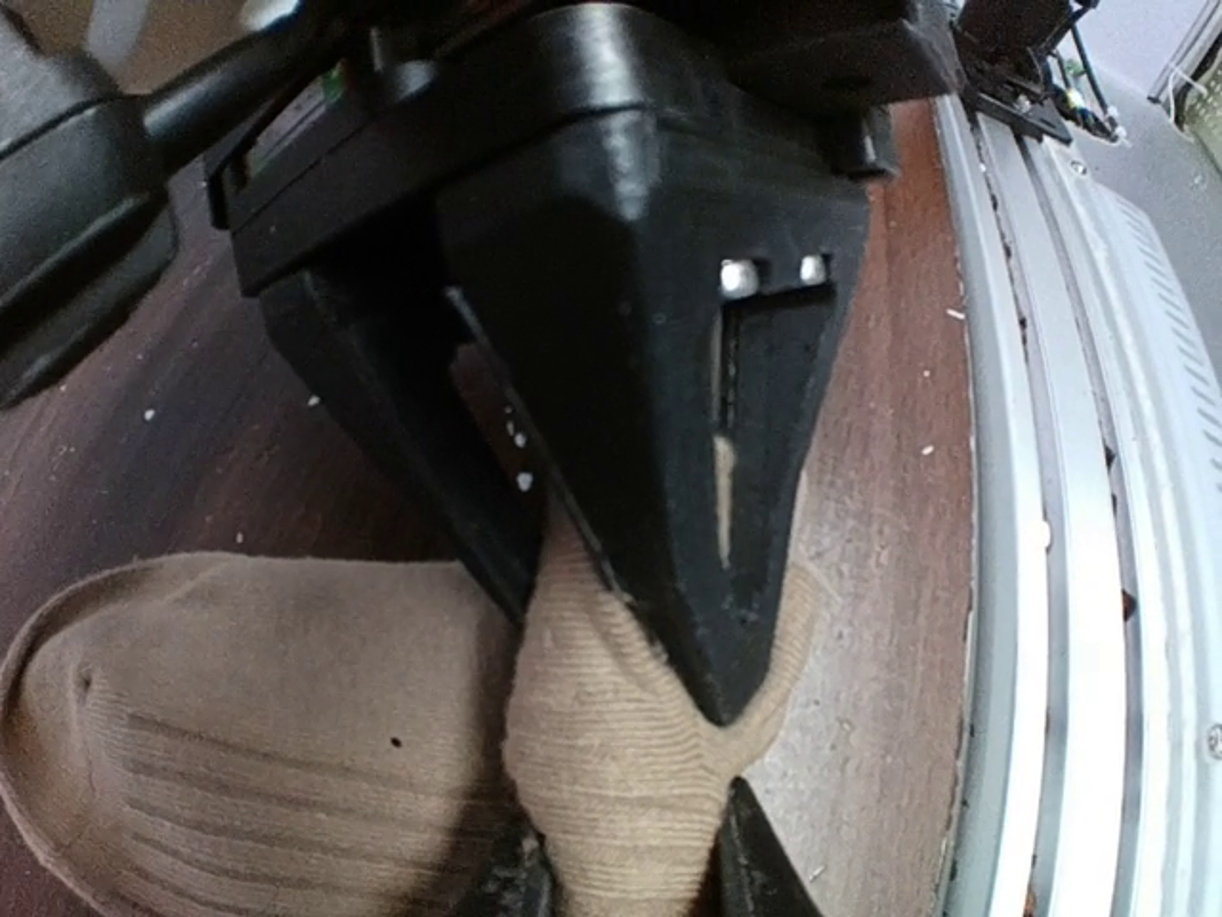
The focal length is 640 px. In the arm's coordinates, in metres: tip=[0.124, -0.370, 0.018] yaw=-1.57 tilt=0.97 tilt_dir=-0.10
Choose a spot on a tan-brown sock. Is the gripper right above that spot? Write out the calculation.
Tan-brown sock: at (621, 772)
Spot straight below the gripper: (634, 805)
Offset right in the image ≈ -0.005 m
Offset up in the image ≈ 0.004 m
Image right, in the arm's axes = (cos(yaw), sin(yaw)) = (cos(-1.57), sin(-1.57)) = (0.001, -1.000)
Image up, in the arm's axes = (-sin(yaw), cos(yaw)) = (1.000, 0.001)
Move = offset right * image right + offset up * image up = -0.005 * (0.001, -1.000) + 0.004 * (1.000, 0.001) = (0.004, 0.005) m
Goal = tip + move = (0.124, -0.370) + (0.004, 0.005) = (0.128, -0.365) m
Length of the move = sqrt(0.004^2 + 0.005^2) = 0.006 m
Lined up (within 0.02 m)? 0.006 < 0.02, so yes
